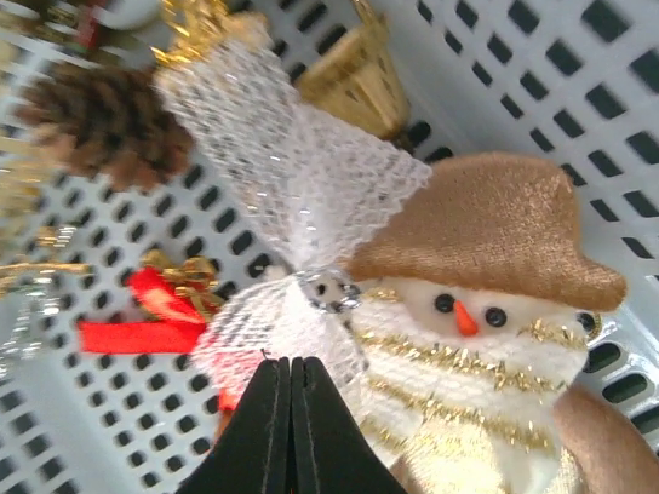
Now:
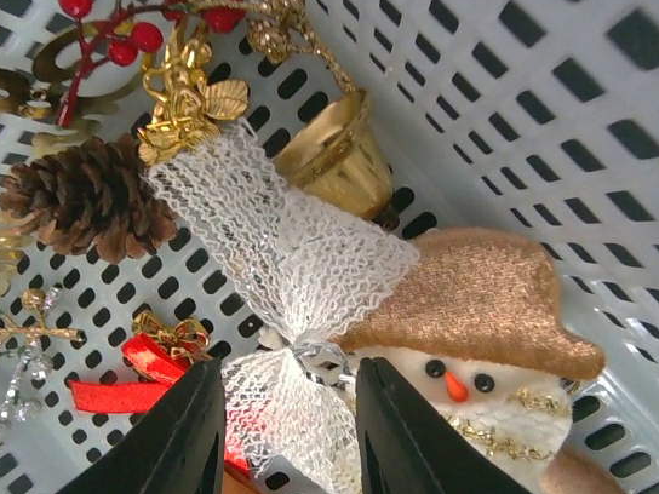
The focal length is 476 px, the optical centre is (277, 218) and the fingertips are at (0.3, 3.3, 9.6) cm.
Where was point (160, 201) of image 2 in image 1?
[171, 121]
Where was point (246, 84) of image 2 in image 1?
[265, 16]
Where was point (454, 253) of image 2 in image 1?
[469, 176]
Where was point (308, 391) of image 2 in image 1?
[311, 319]
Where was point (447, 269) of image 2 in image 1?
[460, 192]
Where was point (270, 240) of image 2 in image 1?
[280, 161]
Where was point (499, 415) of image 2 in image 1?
[510, 348]
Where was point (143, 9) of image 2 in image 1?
out of view
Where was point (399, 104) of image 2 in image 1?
[417, 28]
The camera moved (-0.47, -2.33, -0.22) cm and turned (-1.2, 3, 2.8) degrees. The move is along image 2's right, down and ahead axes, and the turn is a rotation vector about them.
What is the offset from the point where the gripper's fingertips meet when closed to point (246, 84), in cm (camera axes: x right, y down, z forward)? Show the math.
In image 1: (265, 16)
Lens distortion: small
With the camera's turn undone = (265, 16) rotated by (1.2, -3, -2.8) degrees = (230, 5)
Parallax in y = 5 − 84 = -79 px
Pixels from centre = 5 − 218 = -213 px
Depth = (focal length × move down − pixels from centre × move ahead) ÷ parallax = (476 × (-2.33) − (-213) × (-0.22)) ÷ (-79) = (-1109.08 − 46.86) ÷ (-79) = -1155.94 ÷ (-79) = 14.6 cm
Right of the camera = (x − centre x) × depth ÷ focal length = (246 − 277) × 14.6 ÷ 476 = -1.0 cm
Down from the camera = (y − centre y) × depth ÷ focal length = (84 − 218) × 14.6 ÷ 476 = -4.1 cm
Offset = (right, down, depth) − fingertips = (-1.0, -4.1, 14.6) − (0.3, 3.3, 9.6) = (-1.3, -7.4, 5.0) cm
Would closing now pinch that exact spot? no
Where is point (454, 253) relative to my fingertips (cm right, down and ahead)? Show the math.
In image 1: (469, 176)
Lens distortion: small
With the camera's turn undone = (469, 176) rotated by (1.2, -3, -2.8) degrees = (439, 158)
Parallax in y = 158 − 253 = -95 px
Pixels from centre = 158 − 218 = -60 px
Depth = (focal length × move down − pixels from centre × move ahead) ÷ parallax = (476 × (-2.33) − (-60) × (-0.22)) ÷ (-95) = (-1109.08 − 13.2) ÷ (-95) = -1122.28 ÷ (-95) = 11.8 cm
Right of the camera = (x − centre x) × depth ÷ focal length = (454 − 277) × 11.8 ÷ 476 = 4.4 cm
Down from the camera = (y − centre y) × depth ÷ focal length = (253 − 218) × 11.8 ÷ 476 = 0.9 cm
Offset = (right, down, depth) − fingertips = (4.4, 0.9, 11.8) − (0.3, 3.3, 9.6) = (4.1, -2.4, 2.2) cm
Would closing now pinch that exact spot? no
